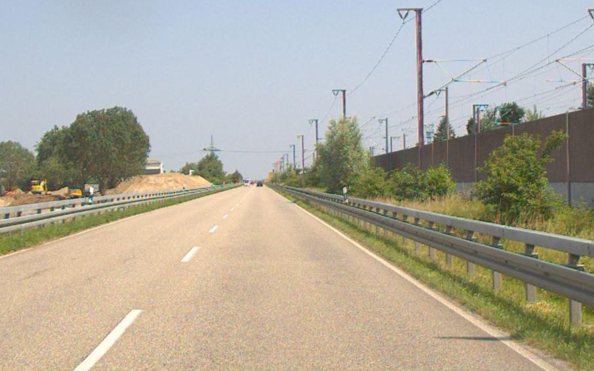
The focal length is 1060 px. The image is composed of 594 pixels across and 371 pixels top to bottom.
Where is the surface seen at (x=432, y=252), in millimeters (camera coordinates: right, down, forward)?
(2807, 1316, 21959)

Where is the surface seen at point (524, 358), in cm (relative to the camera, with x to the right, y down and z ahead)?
(202, 146, 947)

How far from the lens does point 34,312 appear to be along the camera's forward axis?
40.5 feet

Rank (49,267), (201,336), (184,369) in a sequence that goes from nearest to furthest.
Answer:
(184,369), (201,336), (49,267)

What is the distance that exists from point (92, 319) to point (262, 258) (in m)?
9.45

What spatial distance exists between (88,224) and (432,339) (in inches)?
991

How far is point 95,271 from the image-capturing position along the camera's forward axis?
18112mm

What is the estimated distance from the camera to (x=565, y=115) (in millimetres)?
35624

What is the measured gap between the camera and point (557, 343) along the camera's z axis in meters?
9.73

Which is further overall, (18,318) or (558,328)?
(18,318)

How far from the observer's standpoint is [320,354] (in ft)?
31.3

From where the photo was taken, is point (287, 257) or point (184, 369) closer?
point (184, 369)

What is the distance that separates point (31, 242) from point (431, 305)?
48.1ft

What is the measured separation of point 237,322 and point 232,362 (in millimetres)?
2554

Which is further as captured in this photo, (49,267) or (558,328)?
(49,267)

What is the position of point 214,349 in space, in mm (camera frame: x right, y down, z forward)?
(-763, 1450, 9819)

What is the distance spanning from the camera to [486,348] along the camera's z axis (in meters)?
9.97

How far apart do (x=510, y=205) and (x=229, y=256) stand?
9522 mm

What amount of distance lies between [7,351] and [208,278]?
734 cm

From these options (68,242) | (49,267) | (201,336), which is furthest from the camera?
(68,242)

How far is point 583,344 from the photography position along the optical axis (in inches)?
378

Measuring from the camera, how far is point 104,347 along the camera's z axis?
9785mm

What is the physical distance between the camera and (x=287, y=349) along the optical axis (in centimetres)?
982
